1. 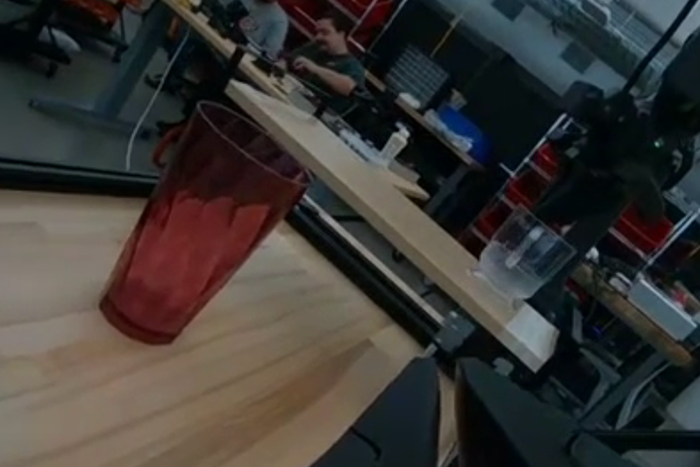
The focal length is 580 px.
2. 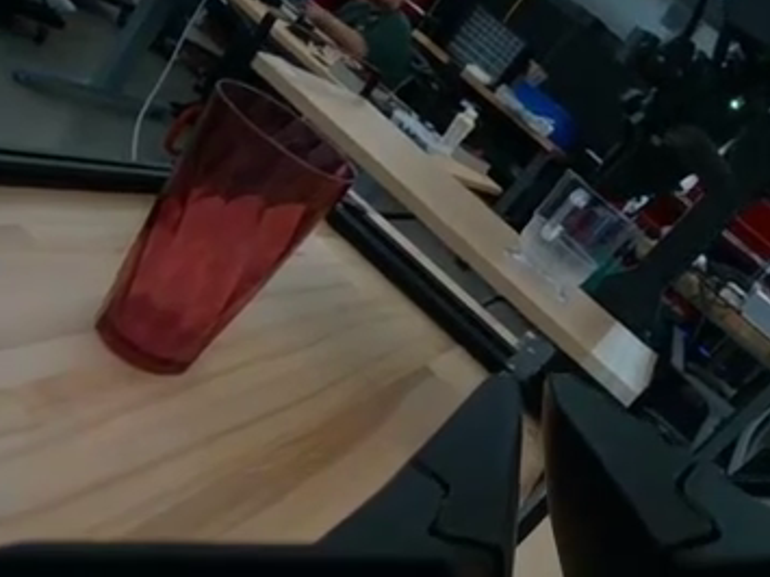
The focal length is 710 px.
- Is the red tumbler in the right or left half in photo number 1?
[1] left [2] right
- [1] left
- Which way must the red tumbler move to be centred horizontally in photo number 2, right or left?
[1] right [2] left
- [1] right
